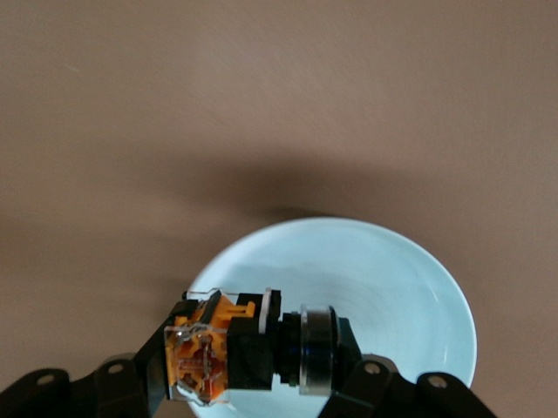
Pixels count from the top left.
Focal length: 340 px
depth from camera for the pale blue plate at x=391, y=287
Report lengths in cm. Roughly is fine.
20 cm
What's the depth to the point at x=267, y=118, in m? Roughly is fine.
0.19 m
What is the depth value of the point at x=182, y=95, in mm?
187 mm
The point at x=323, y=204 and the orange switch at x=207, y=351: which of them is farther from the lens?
The point at x=323, y=204
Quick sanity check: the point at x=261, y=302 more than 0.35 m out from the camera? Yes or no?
No
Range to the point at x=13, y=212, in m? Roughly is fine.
0.21 m
